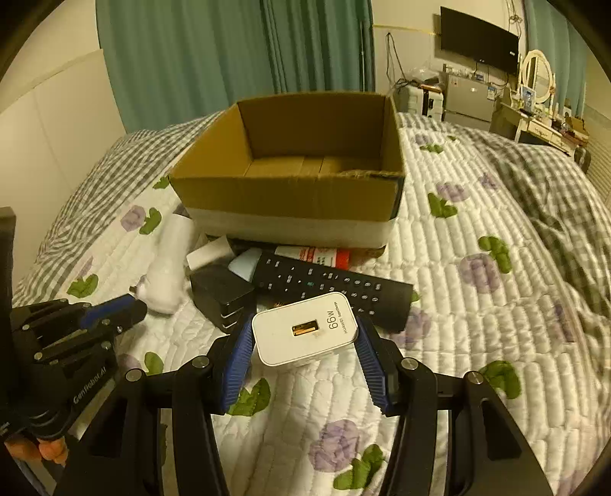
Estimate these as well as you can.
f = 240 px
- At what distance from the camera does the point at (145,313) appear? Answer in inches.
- About 6.5 inches.
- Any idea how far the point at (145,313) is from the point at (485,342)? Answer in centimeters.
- About 29.1 centimeters.
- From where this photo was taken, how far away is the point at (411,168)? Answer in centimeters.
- About 31.2 centimeters.
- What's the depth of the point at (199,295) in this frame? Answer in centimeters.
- About 21.5 centimeters.
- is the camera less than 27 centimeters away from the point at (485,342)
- Yes.
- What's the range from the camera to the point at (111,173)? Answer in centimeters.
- About 33.5 centimeters.
